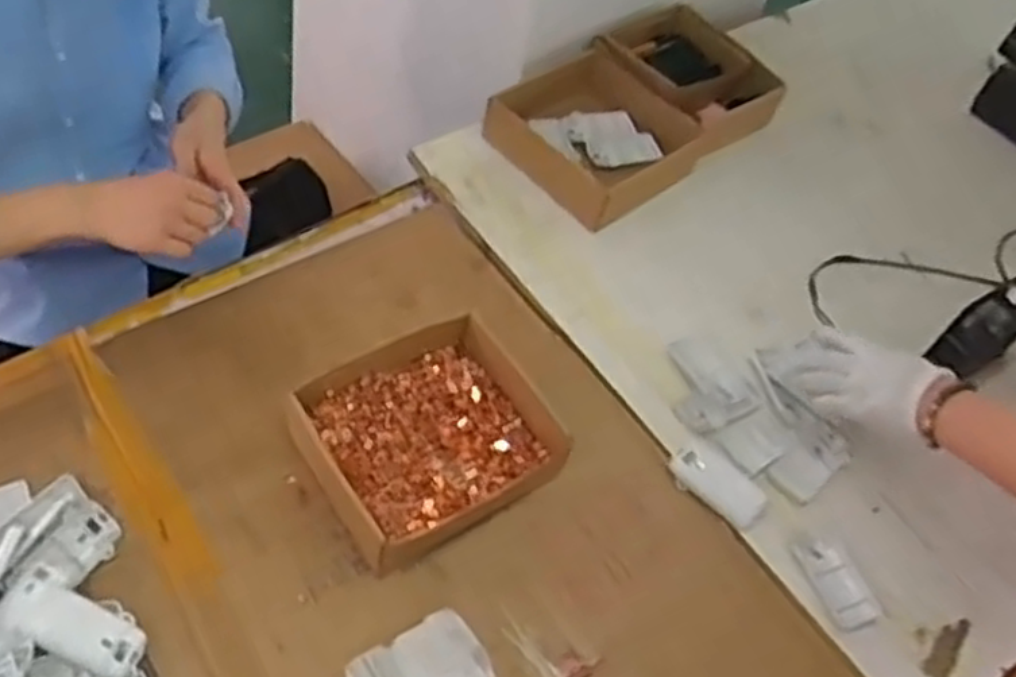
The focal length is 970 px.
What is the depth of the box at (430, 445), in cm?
92.5
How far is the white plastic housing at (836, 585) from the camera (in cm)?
89.6
